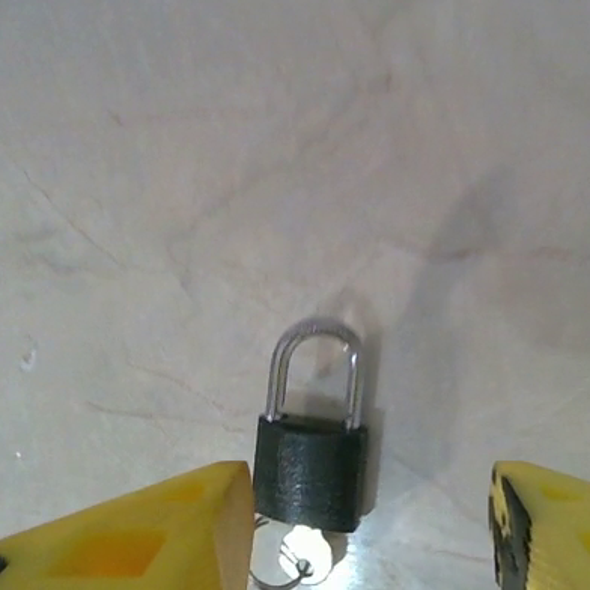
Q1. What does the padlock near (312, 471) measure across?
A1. 31 mm.

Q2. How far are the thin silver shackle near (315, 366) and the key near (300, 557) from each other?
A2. 57 mm.

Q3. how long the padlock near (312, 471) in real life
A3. 57 mm.

